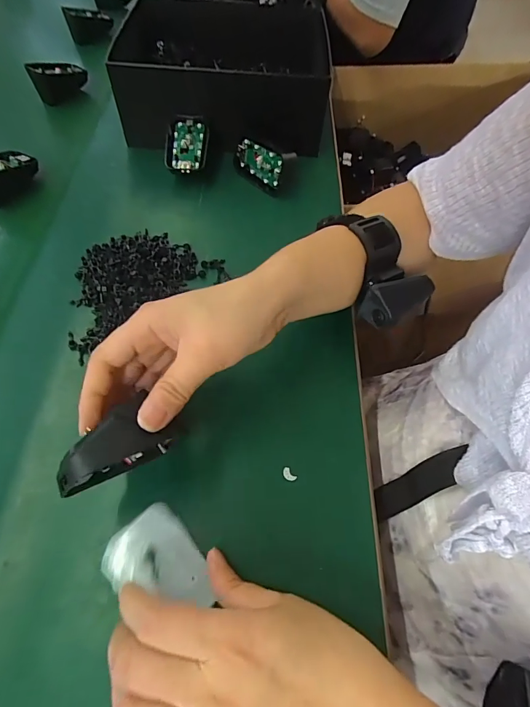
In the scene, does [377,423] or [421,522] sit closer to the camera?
[421,522]

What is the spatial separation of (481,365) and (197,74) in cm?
37.8

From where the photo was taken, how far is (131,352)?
0.761ft

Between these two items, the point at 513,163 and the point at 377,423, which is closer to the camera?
the point at 513,163

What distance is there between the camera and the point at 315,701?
0.17 metres

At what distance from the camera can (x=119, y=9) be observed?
0.63 meters

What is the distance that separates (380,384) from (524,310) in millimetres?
254

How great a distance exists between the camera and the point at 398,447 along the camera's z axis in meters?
0.32

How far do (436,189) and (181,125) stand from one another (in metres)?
0.28

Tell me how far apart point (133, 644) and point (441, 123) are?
3.159 ft

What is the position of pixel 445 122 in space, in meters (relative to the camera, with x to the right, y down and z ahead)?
(0.372, -0.476, 0.791)

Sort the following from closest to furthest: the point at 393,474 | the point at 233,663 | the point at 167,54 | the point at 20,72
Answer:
the point at 233,663, the point at 393,474, the point at 167,54, the point at 20,72

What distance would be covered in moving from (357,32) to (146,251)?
0.63 meters

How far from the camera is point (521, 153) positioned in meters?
0.23

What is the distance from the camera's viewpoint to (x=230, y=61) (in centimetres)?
52.5

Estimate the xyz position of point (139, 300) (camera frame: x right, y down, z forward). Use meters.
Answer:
(-0.107, -0.045, 0.327)

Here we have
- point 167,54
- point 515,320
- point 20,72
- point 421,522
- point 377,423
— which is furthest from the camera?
point 20,72

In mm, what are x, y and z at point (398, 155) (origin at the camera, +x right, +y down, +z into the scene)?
(286, -422, 820)

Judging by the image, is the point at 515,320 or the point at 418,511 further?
the point at 418,511

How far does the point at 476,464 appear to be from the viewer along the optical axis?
24.2 centimetres

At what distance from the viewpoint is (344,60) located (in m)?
0.72

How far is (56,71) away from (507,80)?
798mm

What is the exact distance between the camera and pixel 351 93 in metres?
0.77
